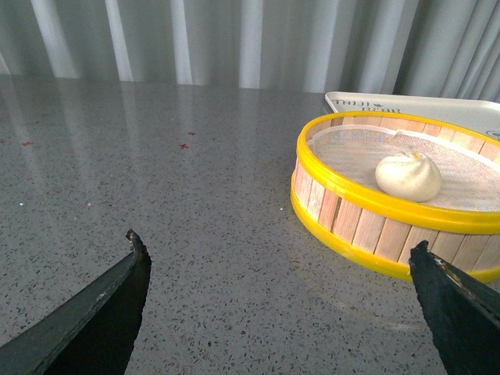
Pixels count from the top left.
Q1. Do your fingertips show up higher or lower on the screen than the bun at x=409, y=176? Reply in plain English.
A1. In the camera image, the fingertips appear lower than the bun at x=409, y=176.

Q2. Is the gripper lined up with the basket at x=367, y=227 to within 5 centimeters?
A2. No.

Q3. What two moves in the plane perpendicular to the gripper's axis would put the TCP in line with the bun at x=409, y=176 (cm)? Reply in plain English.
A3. In the end effector's frame, pointing the fingers straight at the bun at x=409, y=176 calls for a shift of 13 centimeters right and 6 centimeters down.

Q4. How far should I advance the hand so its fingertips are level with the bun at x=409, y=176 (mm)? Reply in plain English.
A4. Along the gripper's pointing direction, the bun at x=409, y=176 lies ahead of the fingertips by 170 millimeters.

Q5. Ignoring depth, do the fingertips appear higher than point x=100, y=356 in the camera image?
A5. Yes.

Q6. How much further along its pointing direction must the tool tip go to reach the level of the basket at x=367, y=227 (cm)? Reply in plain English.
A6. The forward offset of the basket at x=367, y=227 from the gripper's fingertips along the gripper's axis is 12 centimeters.

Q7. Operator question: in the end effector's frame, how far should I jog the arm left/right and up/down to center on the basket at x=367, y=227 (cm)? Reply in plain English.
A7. In the gripper's frame, pointing the fingers straight at the basket at x=367, y=227 calls for a shift of 8 centimeters right and 7 centimeters down.

